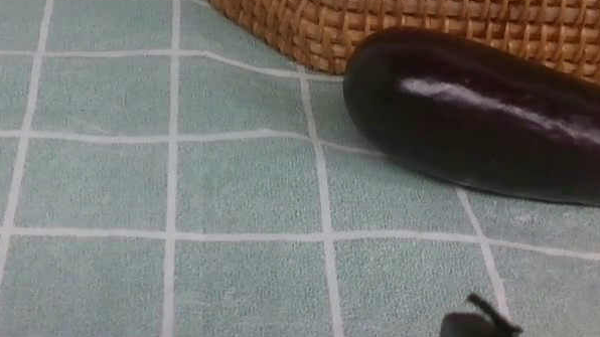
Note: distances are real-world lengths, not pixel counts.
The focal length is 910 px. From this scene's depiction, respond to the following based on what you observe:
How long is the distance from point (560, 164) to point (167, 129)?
12.5 cm

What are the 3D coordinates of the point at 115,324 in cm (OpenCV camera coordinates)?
(-5.0, 4.2, 24.4)

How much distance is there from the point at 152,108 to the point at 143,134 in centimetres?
1.4

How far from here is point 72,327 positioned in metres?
0.241

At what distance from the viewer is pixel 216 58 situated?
1.106ft

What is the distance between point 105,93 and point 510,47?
14.4 cm

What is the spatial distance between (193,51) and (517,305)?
0.485ft

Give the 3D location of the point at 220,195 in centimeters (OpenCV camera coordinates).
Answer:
(-2.5, 0.9, 28.6)

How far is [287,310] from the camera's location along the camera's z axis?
0.844ft

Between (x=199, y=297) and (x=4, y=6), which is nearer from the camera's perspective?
(x=199, y=297)

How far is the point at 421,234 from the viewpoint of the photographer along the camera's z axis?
0.288 metres

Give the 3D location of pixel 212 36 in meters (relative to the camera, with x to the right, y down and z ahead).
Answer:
(-0.033, -0.051, 0.346)

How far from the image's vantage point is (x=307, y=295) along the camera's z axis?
10.35 inches

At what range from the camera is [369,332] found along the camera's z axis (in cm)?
25.7

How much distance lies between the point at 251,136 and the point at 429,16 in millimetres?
74

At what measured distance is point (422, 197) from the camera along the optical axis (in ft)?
0.985

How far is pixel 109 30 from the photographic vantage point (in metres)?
0.339

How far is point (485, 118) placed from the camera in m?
0.279
